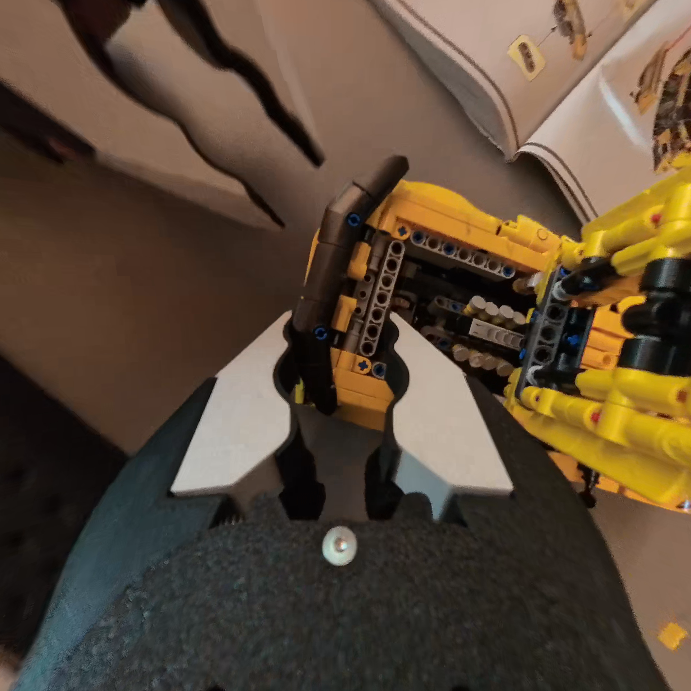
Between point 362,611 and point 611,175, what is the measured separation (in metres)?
0.257

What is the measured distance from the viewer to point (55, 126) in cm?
8.2

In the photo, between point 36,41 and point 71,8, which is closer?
point 36,41

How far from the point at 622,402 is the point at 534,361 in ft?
0.153

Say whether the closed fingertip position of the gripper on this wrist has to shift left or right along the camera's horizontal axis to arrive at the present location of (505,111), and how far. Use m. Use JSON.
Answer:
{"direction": "right", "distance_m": 0.092}

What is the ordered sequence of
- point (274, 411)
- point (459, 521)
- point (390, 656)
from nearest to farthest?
point (390, 656), point (459, 521), point (274, 411)

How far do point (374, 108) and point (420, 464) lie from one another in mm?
197

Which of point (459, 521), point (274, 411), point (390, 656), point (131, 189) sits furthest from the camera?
point (131, 189)

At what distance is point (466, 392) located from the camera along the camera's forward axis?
0.087m

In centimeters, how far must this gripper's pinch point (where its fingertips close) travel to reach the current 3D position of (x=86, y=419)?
15.1

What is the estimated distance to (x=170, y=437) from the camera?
73 mm

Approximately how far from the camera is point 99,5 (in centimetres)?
10.4

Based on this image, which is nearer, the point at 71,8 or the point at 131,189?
the point at 71,8

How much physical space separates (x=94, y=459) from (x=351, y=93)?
0.803 feet

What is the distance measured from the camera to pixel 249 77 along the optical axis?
10.3 centimetres

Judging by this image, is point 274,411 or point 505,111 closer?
point 274,411

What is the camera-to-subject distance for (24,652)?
5.55 inches

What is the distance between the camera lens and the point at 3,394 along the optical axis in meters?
0.140

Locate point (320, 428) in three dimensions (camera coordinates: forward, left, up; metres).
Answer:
(0.176, 0.015, -0.050)

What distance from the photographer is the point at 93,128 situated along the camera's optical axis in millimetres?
85

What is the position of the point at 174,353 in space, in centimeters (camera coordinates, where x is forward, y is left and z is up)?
(16.3, 9.6, -0.4)

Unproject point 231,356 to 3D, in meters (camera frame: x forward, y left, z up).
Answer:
(0.167, 0.066, -0.007)

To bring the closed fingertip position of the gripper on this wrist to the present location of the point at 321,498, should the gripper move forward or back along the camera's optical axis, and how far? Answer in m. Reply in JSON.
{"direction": "forward", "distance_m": 0.026}

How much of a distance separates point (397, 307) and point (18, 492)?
202 millimetres

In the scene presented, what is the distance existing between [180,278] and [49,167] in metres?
0.082

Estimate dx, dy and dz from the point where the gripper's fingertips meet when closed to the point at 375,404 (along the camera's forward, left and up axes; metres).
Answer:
(-0.022, -0.014, -0.042)

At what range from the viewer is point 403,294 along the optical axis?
149mm
